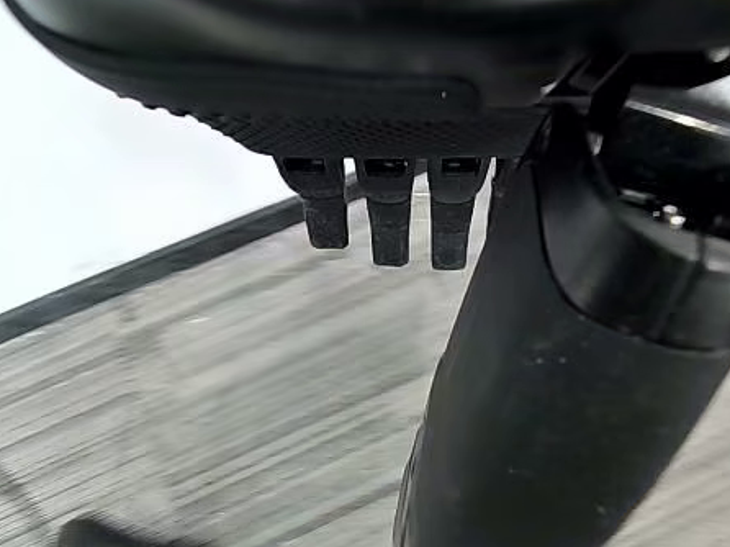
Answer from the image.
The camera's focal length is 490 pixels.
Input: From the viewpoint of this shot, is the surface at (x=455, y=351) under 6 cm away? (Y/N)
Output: N
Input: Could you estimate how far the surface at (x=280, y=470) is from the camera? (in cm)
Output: about 56.9 cm
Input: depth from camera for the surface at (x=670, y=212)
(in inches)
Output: about 2.3 in
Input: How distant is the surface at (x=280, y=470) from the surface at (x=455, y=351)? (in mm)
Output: about 535 mm
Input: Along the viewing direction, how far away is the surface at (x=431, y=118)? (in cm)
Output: about 6.4 cm
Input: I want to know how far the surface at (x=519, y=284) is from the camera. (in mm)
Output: about 65 mm
